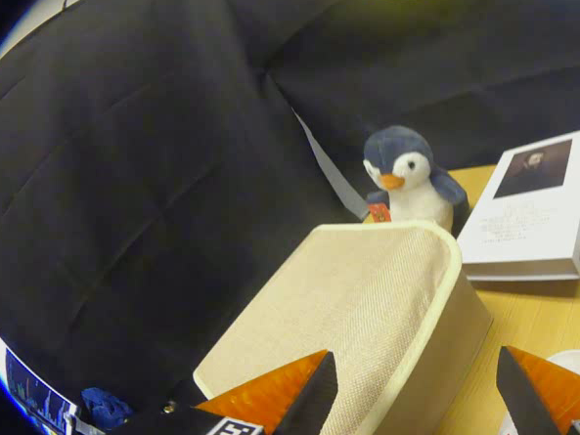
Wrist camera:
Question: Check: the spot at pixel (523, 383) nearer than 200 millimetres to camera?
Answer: yes

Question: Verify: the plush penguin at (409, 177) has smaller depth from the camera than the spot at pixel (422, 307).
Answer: no

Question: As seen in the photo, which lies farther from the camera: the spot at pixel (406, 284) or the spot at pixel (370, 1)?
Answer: the spot at pixel (370, 1)

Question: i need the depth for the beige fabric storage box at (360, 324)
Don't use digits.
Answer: two hundred twenty-five millimetres

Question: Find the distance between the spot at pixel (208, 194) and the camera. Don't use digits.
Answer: nine hundred fifty-eight millimetres

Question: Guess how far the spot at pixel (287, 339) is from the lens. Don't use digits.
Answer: two hundred sixty-nine millimetres

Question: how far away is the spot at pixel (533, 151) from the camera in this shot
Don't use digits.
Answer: three hundred seventy-one millimetres

